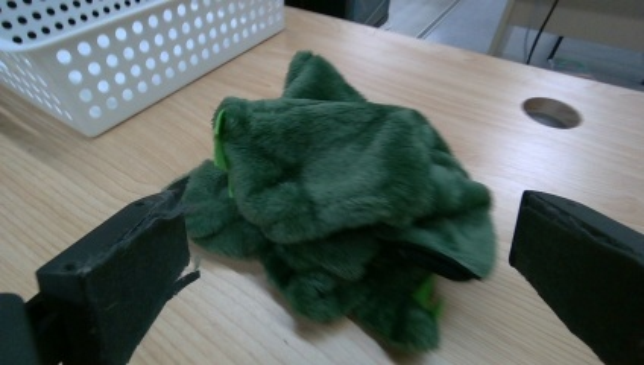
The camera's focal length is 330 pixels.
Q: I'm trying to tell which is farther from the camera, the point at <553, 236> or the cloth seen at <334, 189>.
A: I think the cloth seen at <334, 189>.
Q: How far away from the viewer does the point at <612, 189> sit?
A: I'd say 23.7 centimeters.
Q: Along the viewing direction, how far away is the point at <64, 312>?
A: I'd say 5.4 centimeters.
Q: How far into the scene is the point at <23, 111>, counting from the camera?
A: Estimated at 30.6 centimeters.
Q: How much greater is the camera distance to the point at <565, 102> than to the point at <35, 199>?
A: Something like 8.0 centimeters.
